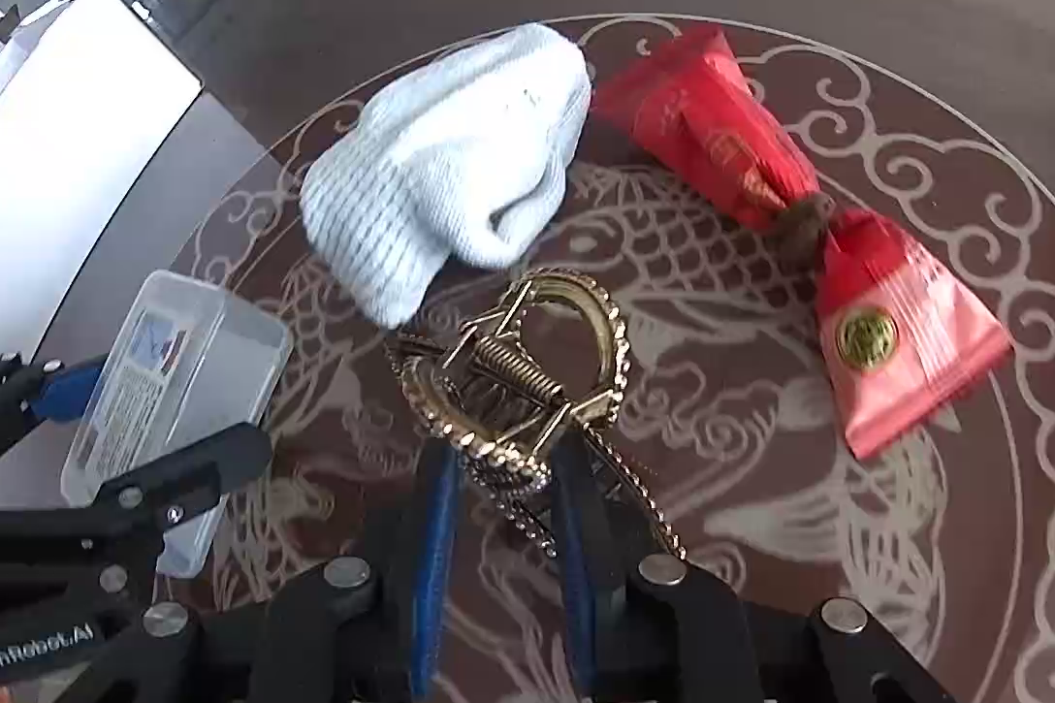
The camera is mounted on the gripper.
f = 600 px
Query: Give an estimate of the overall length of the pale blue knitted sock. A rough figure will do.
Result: 87 mm
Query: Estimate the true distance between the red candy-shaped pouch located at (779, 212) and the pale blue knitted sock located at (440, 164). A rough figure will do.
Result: 79 mm
